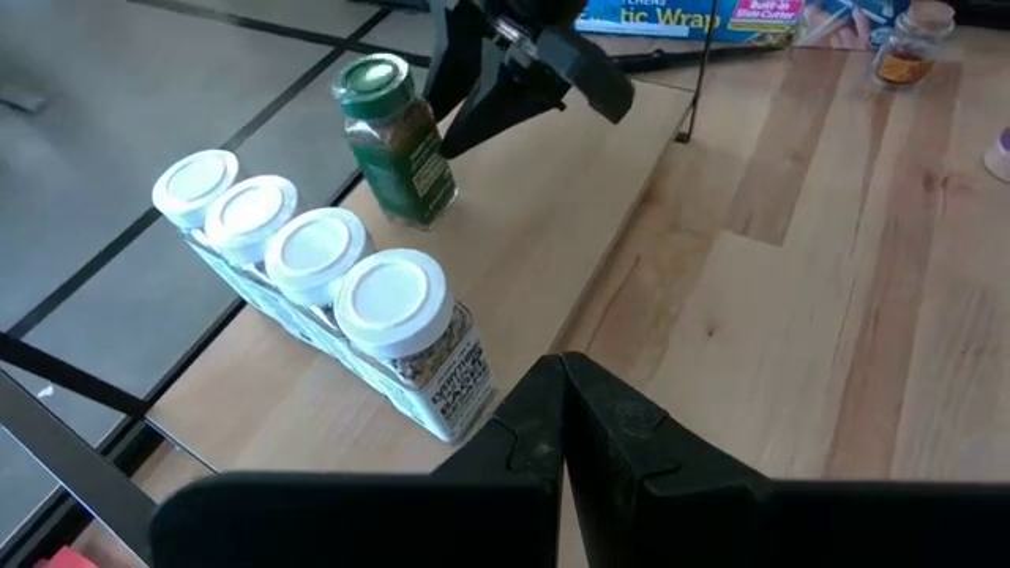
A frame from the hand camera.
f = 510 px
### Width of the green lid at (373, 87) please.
Around 4.2cm across.

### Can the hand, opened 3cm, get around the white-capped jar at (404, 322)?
no

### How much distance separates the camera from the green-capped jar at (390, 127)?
Depth: 28.8cm.

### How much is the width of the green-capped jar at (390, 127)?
Just about 5.1cm.

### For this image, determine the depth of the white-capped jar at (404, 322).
That's 18.8cm.

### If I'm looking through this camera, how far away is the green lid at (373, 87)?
Estimated at 27.7cm.

